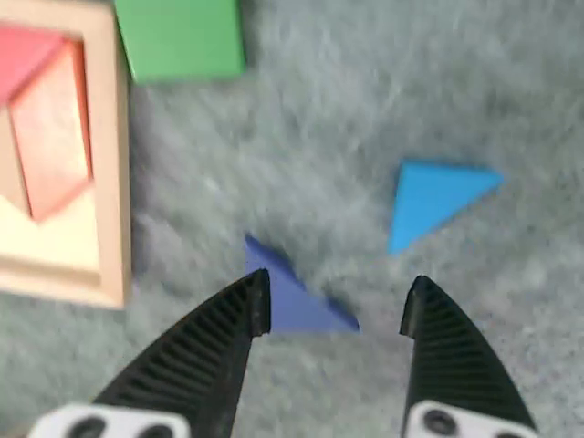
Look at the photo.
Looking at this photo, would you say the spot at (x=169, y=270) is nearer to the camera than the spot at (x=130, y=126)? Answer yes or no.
no
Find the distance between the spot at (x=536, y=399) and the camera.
approx. 19.9 cm
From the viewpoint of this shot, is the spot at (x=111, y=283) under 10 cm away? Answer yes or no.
no
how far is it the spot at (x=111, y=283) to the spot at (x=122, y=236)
approx. 2.5 cm
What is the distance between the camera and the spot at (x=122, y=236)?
approx. 16.3 cm
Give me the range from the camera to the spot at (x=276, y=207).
approx. 15.9 cm
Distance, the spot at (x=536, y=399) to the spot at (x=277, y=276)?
approx. 14.1 cm
